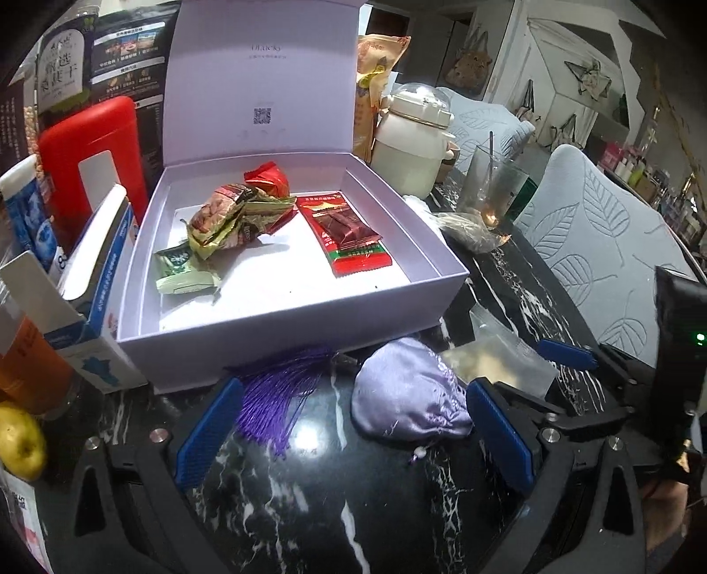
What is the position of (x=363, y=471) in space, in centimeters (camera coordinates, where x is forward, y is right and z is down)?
(13.4, 0.6, 10.0)

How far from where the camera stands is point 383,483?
0.130m

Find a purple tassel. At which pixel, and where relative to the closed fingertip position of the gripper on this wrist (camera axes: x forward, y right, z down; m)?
(276, 390), offset (0.021, -0.045, 0.020)

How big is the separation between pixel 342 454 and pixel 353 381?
0.050m

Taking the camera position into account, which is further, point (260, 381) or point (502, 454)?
point (260, 381)

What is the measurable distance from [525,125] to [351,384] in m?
0.596

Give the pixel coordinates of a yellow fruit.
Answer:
[20, 441]

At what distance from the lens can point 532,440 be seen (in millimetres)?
61

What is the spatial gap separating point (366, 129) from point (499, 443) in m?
0.347

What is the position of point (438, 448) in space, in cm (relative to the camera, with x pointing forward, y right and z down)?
(14.9, 5.6, 9.6)

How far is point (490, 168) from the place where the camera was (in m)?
0.297

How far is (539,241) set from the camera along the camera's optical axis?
15.84 inches

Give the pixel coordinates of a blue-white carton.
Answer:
(95,304)

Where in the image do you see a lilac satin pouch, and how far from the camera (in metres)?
[408,399], 0.136 metres

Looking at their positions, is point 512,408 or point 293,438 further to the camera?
point 293,438

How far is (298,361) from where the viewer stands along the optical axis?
0.159m

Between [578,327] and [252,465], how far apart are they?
38.6 centimetres

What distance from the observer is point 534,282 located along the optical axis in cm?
30.3

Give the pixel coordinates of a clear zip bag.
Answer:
[497,360]

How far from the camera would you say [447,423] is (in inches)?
5.26

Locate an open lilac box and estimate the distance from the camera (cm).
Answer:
[283, 326], 13.6 cm

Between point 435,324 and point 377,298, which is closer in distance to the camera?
point 377,298

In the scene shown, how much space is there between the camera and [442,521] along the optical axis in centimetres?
11.6
